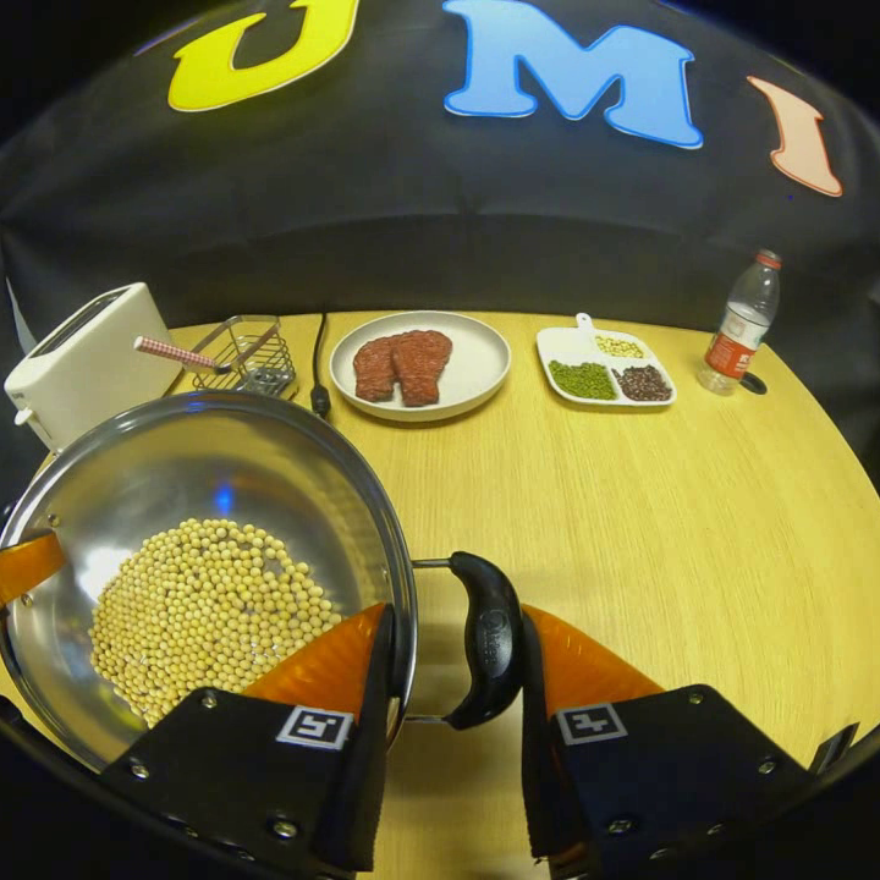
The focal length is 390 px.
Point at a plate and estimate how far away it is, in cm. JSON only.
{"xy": [472, 377], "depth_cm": 43.0}
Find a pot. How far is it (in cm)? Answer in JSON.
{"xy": [212, 454], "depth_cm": 20.6}
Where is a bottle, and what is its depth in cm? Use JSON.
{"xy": [754, 295], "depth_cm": 31.0}
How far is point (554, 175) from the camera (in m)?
0.369
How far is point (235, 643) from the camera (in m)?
0.160
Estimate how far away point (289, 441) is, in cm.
18.7
